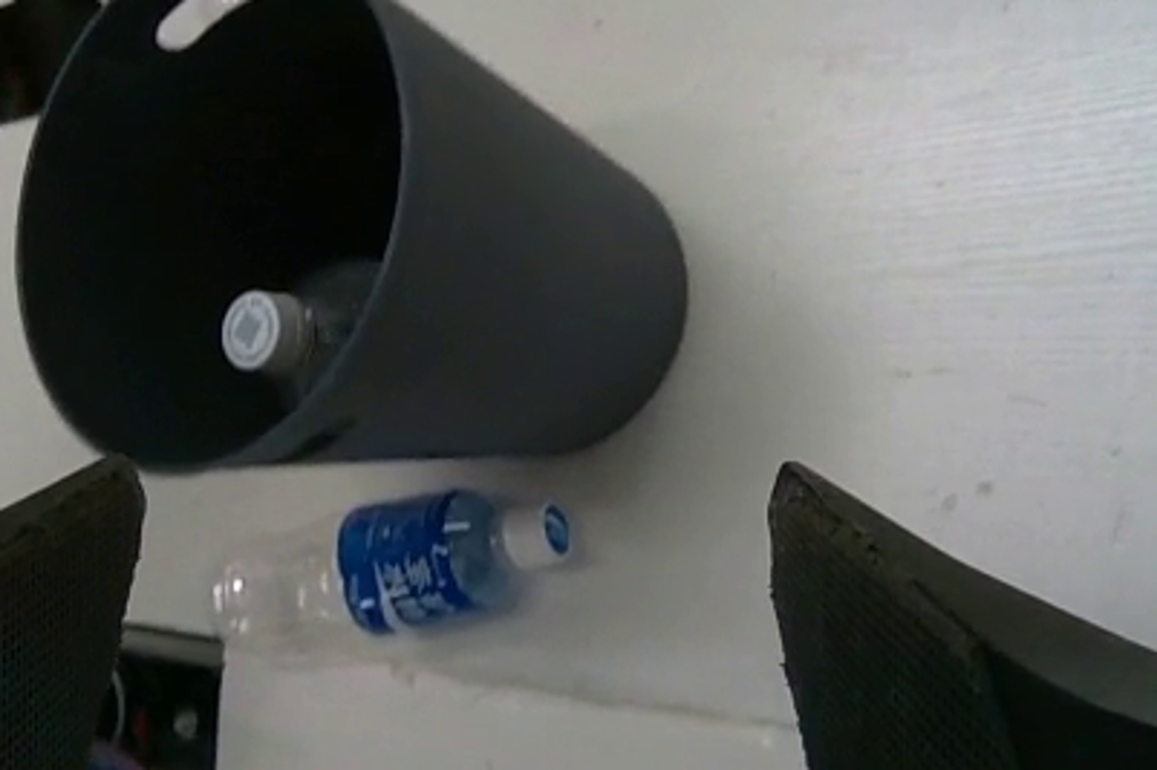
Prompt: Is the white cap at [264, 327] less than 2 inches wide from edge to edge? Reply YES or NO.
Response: YES

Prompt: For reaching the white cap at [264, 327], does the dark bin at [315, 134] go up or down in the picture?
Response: down

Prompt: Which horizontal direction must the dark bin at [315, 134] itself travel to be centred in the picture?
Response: right

